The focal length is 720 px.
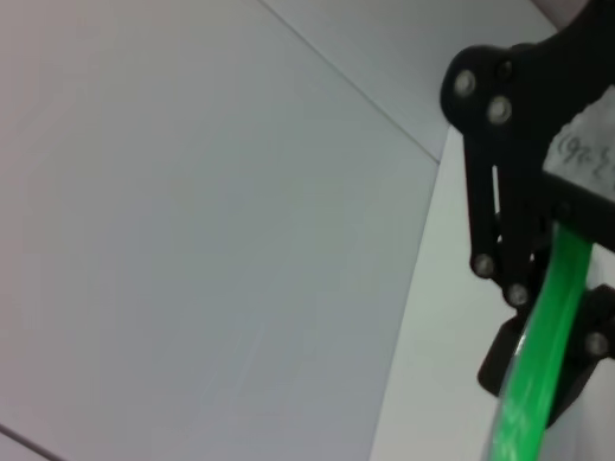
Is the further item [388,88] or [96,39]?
[388,88]

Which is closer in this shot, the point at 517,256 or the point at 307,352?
the point at 517,256

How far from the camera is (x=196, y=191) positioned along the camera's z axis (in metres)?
0.467

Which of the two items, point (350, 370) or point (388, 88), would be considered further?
point (388, 88)

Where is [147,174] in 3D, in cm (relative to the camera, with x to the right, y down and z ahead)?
(-9.9, -3.5, 44.7)

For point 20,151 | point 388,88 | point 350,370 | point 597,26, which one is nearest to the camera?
point 597,26

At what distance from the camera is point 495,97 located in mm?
131

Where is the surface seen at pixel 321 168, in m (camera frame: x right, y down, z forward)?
(0.011, -0.047, 0.552)

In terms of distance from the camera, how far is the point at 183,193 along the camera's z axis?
46.0 centimetres

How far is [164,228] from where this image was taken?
1.449 feet

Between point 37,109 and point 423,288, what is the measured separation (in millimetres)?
305

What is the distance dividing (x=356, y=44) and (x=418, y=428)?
337mm

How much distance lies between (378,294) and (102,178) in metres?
0.226

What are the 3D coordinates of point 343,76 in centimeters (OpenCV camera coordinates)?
(3.0, -12.9, 60.5)

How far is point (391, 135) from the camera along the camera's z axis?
24.50 inches

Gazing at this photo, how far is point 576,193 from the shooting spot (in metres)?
0.129

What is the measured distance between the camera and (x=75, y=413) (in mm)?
369

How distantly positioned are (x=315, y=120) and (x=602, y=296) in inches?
17.33

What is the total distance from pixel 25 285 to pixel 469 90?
0.304 meters

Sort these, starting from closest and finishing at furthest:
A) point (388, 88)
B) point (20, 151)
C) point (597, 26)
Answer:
1. point (597, 26)
2. point (20, 151)
3. point (388, 88)

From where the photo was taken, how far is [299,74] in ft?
1.877

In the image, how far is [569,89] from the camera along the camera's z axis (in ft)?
0.409

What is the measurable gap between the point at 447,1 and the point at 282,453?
0.509 metres
